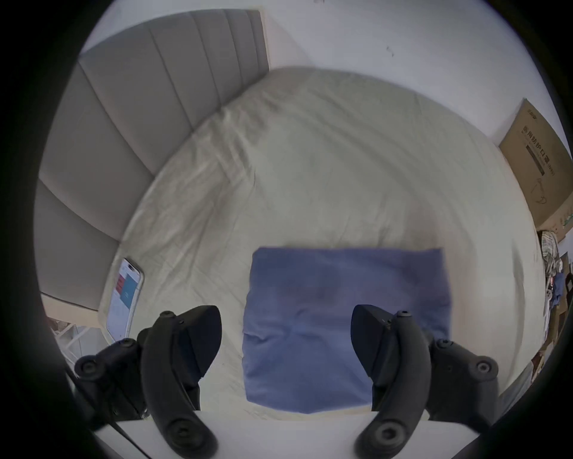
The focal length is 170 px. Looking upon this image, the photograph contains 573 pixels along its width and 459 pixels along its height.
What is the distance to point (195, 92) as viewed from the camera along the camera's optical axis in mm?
291

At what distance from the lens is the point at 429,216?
200 mm

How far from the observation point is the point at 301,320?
0.163 m

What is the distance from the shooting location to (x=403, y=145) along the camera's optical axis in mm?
269

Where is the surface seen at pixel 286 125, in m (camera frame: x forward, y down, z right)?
(0.305, -0.213, -0.002)

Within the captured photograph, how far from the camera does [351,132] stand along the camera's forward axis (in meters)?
0.286

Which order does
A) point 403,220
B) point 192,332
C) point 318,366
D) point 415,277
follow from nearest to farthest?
1. point 192,332
2. point 318,366
3. point 415,277
4. point 403,220

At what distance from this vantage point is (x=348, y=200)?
0.720 ft

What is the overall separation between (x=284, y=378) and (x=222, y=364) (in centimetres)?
7.4

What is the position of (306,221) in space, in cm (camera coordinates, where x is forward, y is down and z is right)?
(21.1, -1.1, 2.4)

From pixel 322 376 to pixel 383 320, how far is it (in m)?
0.122

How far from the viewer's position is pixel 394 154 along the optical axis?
0.839 feet

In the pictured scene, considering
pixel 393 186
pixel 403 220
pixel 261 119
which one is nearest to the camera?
pixel 403 220

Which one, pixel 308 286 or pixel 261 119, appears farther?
pixel 261 119

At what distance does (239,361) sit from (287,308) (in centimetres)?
8.8

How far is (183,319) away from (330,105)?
1.569ft

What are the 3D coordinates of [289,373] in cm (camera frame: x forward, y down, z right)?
(13.7, 15.1, 0.3)

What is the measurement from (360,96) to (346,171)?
1.217ft

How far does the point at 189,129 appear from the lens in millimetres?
330

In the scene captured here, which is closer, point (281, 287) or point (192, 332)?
point (192, 332)

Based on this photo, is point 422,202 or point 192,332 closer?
point 192,332

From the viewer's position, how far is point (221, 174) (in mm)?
259

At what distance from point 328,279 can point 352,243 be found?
0.053 meters
